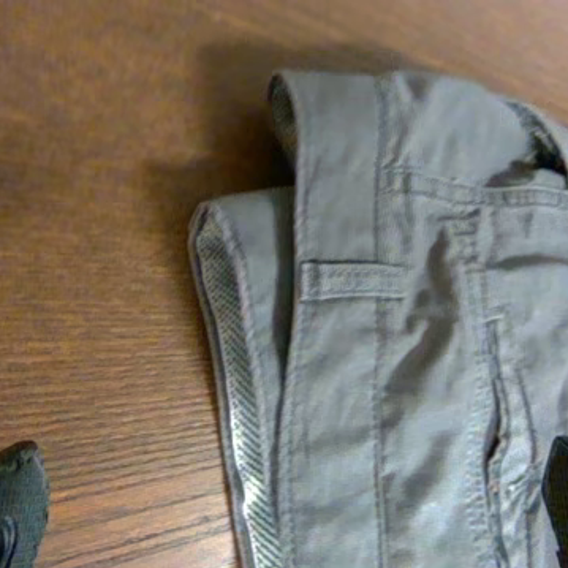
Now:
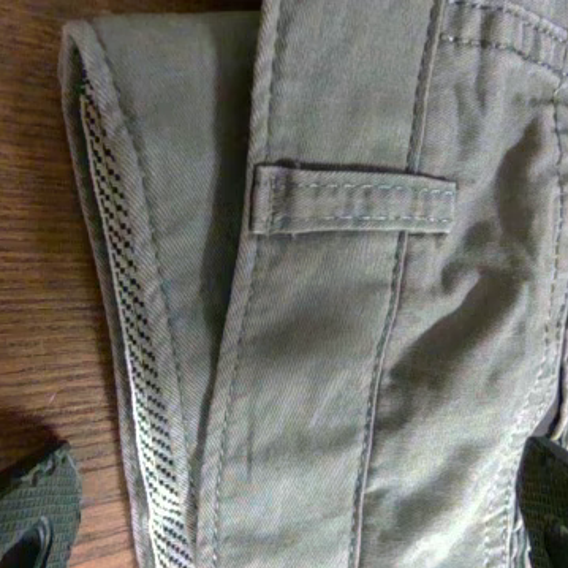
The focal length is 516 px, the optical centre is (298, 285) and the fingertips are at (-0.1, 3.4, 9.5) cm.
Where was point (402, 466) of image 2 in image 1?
[402, 453]
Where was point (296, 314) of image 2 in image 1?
[327, 348]
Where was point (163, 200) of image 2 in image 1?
[255, 285]
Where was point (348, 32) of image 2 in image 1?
[337, 192]
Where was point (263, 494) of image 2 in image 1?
[317, 476]
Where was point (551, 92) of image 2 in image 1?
[449, 212]
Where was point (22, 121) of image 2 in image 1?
[168, 253]
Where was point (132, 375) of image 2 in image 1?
[230, 396]
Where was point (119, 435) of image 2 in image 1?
[222, 442]
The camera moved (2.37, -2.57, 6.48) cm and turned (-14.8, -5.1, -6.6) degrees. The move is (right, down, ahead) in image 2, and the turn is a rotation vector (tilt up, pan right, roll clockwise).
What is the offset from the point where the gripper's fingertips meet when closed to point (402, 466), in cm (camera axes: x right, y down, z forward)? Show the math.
Same point in image 1: (402, 453)
Lens distortion: small
Without the rotation = (402, 453) rotated by (14.8, 5.1, 6.6) degrees = (432, 329)
Disparity in y = 329 − 466 = -137 px
Pixels from centre = 329 − 285 = 44 px
Depth = (focal length × move down − pixels from centre × move ahead) ÷ disparity = (516 × (-2.57) − 44 × 6.48) ÷ (-137) = (-1326.12 − 285.12) ÷ (-137) = -1611.24 ÷ (-137) = 11.8 cm
Right of the camera = (x − centre x) × depth ÷ focal length = (402 − 298) × 11.8 ÷ 516 = 2.4 cm
Down from the camera = (y − centre y) × depth ÷ focal length = (466 − 285) × 11.8 ÷ 516 = 4.1 cm
From the fingertips = (right, down, depth) − fingertips = (2.4, 4.1, 11.8) − (-0.1, 3.4, 9.5) = (2.5, 0.7, 2.3) cm
Between the fingers? no
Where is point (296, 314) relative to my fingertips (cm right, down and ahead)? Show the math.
Same point in image 1: (327, 348)
Lens distortion: small
Without the rotation = (327, 348) rotated by (14.8, 5.1, 6.6) degrees = (374, 220)
Disparity in y = 220 − 314 = -94 px
Pixels from centre = 220 − 285 = -65 px
Depth = (focal length × move down − pixels from centre × move ahead) ÷ disparity = (516 × (-2.57) − (-65) × 6.48) ÷ (-94) = (-1326.12 − (-421.2)) ÷ (-94) = -904.92 ÷ (-94) = 9.6 cm
Right of the camera = (x − centre x) × depth ÷ focal length = (296 − 298) × 9.6 ÷ 516 = 0.0 cm
Down from the camera = (y − centre y) × depth ÷ focal length = (314 − 285) × 9.6 ÷ 516 = 0.5 cm
From the fingertips = (right, down, depth) − fingertips = (0.0, 0.5, 9.6) − (-0.1, 3.4, 9.5) = (0.1, -2.9, 0.1) cm
Between the fingers? no
